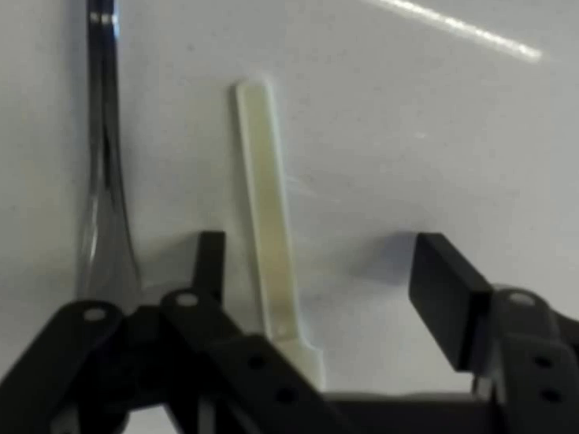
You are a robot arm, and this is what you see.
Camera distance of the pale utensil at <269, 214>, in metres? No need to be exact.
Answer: 0.16
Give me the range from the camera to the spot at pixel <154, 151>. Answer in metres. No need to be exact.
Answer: 0.15
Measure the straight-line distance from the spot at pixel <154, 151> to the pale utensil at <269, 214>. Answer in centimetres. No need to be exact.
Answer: 4
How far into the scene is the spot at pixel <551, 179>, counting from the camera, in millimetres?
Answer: 174
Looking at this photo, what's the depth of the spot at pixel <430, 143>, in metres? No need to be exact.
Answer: 0.16
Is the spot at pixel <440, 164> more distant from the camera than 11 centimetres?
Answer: Yep.
